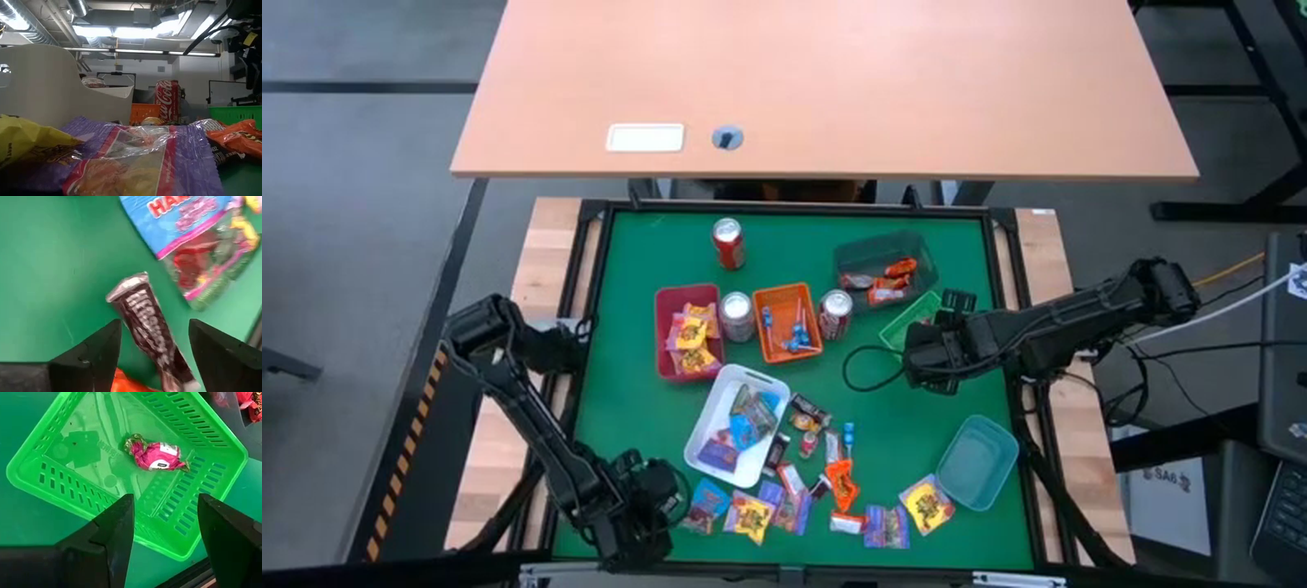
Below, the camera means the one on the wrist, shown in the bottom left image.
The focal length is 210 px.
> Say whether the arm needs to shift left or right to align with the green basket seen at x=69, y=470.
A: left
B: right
A
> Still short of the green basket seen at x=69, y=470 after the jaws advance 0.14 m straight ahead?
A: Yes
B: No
B
